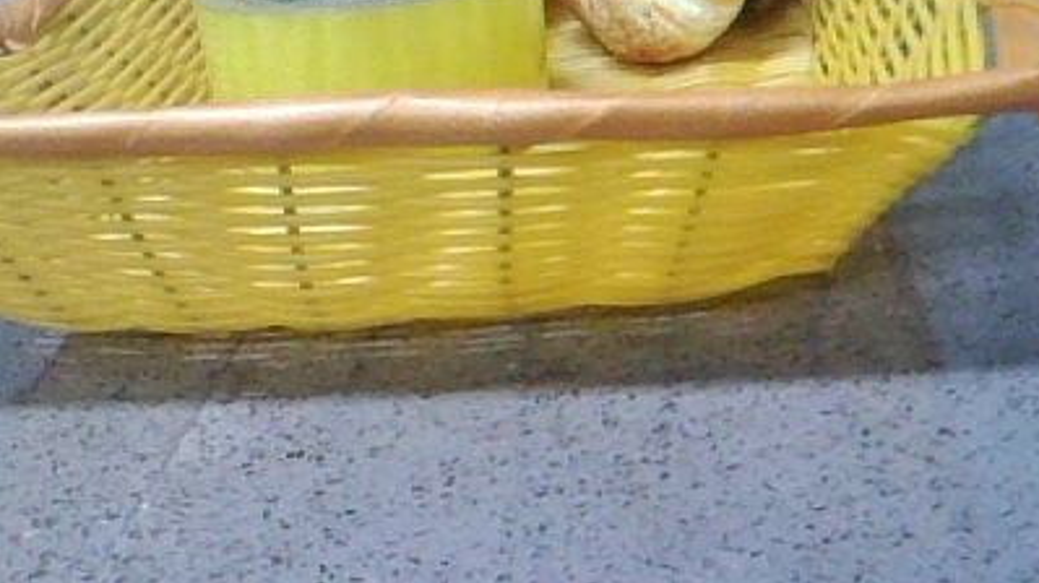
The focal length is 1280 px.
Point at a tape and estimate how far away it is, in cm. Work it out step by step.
Pixel: (402, 14)
Endpoints: (201, 27), (542, 12)
Apparent size = sqrt((542 - 201)^2 + (27 - 12)^2) = 341 px
Real size ≈ 10.4 cm
Distance from the camera = focal length * real size / apparent size = 1280 * 10.4 / 341 = 39.0 cm
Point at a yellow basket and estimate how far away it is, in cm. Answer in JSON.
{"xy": [32, 152], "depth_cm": 26.1}
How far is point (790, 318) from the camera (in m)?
0.312
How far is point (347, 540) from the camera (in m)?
0.254
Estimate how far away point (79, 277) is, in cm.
29.5
